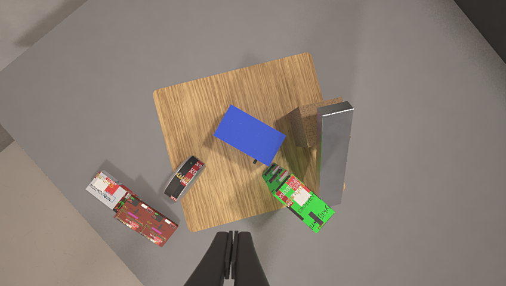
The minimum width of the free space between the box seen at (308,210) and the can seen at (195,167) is 10.8cm.
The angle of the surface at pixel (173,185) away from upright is 73°.
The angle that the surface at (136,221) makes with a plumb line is 79°.
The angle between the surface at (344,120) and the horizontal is 42°.
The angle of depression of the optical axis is 88°.
